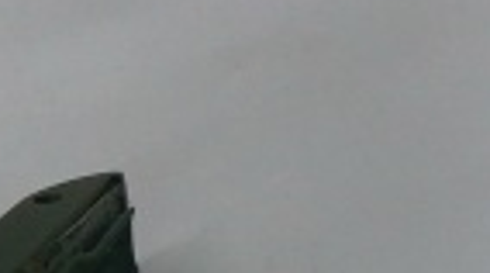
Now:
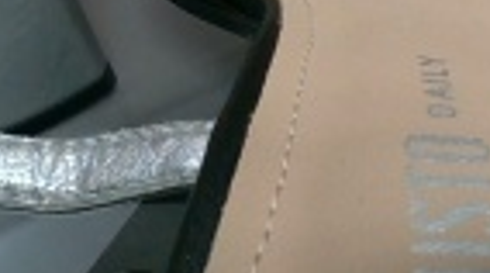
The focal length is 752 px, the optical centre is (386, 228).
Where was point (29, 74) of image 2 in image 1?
out of view
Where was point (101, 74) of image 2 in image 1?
out of view
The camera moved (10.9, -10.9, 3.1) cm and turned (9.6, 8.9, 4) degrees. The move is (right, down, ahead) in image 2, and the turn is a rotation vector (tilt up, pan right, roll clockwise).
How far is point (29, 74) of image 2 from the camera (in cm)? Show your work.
In image 1: out of view, so can't triangulate
Depth by eye: about 16.3 cm
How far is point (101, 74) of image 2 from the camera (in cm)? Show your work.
In image 1: out of view, so can't triangulate
Depth by eye: about 18.1 cm
